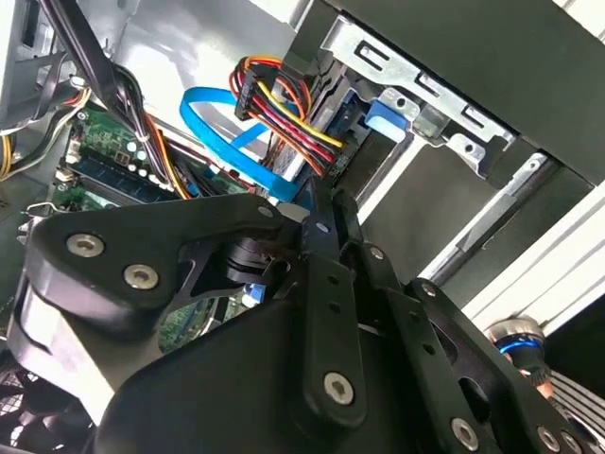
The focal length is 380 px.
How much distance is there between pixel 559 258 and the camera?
14.86 inches

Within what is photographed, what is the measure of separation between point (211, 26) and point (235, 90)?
143mm

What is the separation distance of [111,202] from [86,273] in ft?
0.971

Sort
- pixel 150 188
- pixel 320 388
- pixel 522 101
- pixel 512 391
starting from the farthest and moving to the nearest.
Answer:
1. pixel 150 188
2. pixel 522 101
3. pixel 512 391
4. pixel 320 388

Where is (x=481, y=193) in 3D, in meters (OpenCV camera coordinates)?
(0.083, -0.014, 0.172)

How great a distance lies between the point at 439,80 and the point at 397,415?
11.2 centimetres

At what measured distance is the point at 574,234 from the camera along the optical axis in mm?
362

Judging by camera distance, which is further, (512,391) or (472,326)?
(472,326)

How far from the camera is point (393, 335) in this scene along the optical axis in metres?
0.092

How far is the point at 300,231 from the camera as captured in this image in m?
0.119

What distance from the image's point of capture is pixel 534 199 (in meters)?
0.152

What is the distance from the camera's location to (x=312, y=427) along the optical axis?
0.203 ft

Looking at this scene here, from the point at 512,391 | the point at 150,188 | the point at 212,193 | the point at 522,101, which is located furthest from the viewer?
the point at 150,188

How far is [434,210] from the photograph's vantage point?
0.224m

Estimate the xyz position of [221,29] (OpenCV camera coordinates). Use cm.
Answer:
(-5.9, -14.5, 27.8)

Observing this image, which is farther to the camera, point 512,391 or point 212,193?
point 212,193

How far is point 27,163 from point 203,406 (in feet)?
1.086

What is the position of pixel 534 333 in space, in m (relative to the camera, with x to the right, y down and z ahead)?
(0.257, 0.121, 0.409)

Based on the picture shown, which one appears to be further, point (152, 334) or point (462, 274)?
point (462, 274)

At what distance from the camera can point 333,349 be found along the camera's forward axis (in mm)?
73

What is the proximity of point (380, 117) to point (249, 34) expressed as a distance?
0.593ft

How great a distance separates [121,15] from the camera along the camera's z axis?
0.722 ft

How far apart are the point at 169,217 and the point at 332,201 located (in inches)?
3.16
